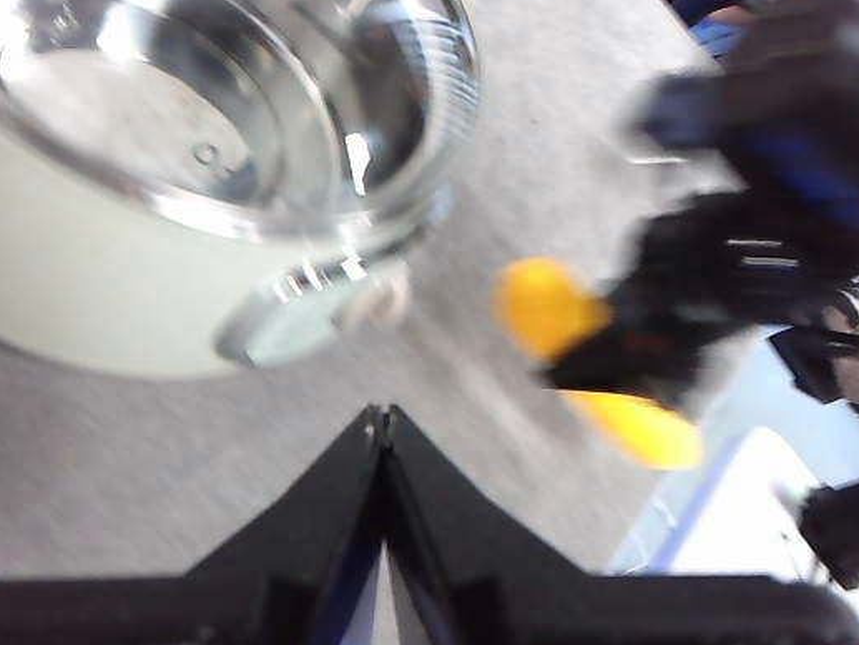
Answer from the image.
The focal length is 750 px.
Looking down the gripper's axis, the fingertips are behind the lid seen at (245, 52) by 30.7 cm.
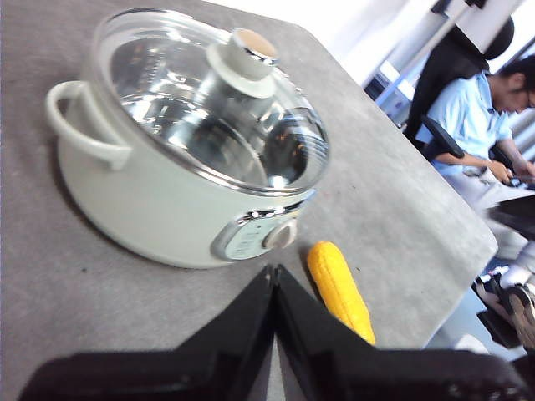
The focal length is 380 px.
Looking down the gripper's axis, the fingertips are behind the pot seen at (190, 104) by 35.3 cm.
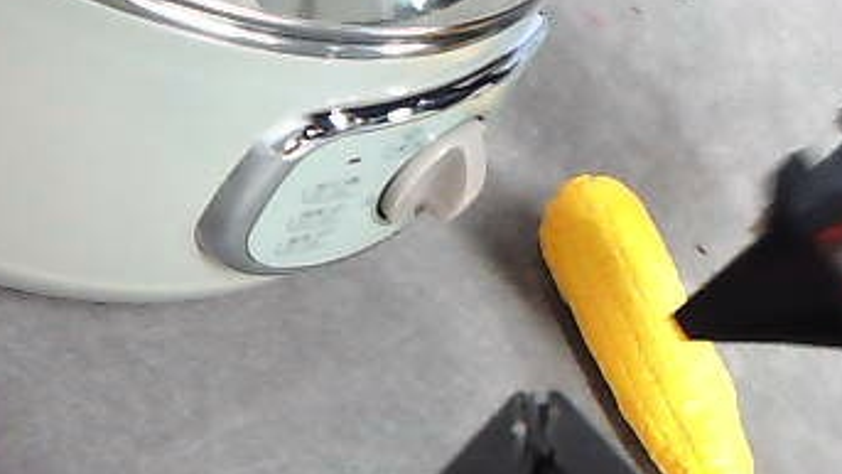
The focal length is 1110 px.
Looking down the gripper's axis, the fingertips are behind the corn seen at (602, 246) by 27.7 cm.
